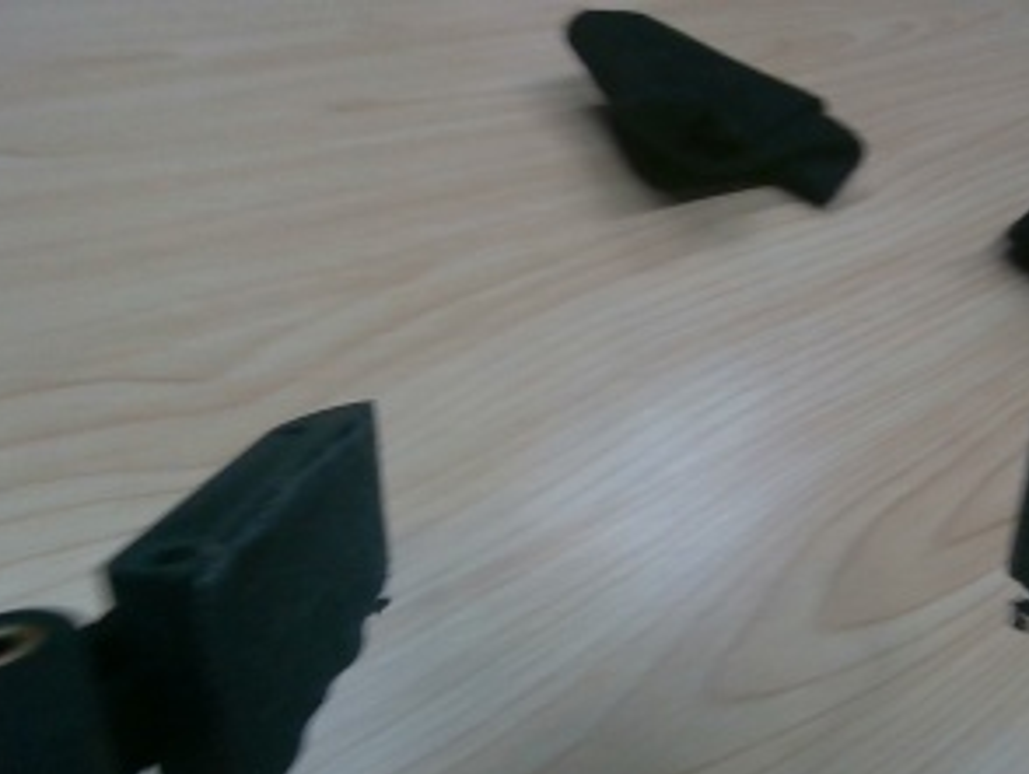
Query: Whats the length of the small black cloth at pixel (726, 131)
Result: 9.1 cm
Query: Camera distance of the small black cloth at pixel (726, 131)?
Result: 22.4 cm
